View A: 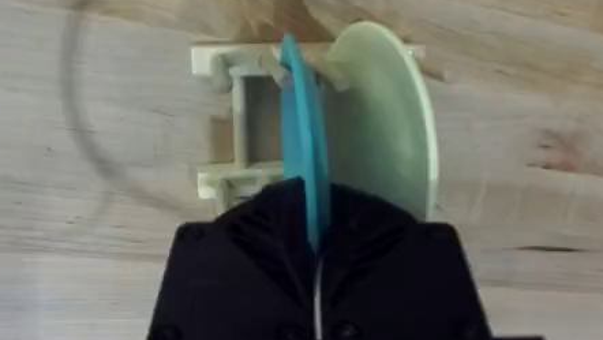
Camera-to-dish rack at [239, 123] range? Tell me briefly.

Approximately 27.0 cm.

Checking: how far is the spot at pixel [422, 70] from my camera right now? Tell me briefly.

Estimated at 29.0 cm.

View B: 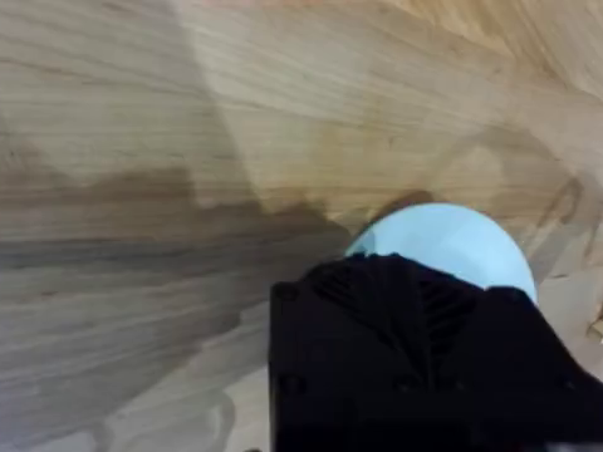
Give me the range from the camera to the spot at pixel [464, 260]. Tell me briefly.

Roughly 23.0 cm.

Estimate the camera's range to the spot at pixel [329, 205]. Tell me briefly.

19.2 cm, roughly.

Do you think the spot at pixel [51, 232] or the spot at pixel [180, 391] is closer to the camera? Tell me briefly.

Should be the spot at pixel [51, 232].

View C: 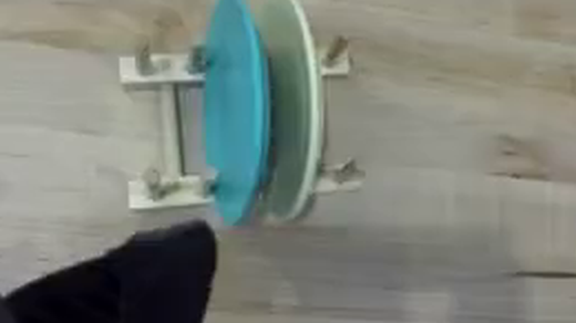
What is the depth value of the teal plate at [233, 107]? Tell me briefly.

Roughly 38.9 cm from the viewpoint.

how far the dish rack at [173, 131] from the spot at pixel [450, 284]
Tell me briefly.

About 18.1 cm, straight-line.

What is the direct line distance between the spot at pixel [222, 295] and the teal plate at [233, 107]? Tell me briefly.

That's roughly 11.9 cm.

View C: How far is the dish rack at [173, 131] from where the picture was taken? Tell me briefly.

About 45.4 cm from the camera.

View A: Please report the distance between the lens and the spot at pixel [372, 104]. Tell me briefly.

Approximately 21.9 cm.

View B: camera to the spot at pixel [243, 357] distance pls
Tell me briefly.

Looks like 18.8 cm.

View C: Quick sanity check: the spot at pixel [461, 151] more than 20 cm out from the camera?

Yep

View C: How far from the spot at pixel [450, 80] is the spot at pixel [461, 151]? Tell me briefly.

It's about 4.4 cm.

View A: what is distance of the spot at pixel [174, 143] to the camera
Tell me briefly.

About 27.8 cm.

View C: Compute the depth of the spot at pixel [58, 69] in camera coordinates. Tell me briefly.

Approximately 46.1 cm.

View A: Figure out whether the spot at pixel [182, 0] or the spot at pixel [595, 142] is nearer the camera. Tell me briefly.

The spot at pixel [182, 0] is in front.

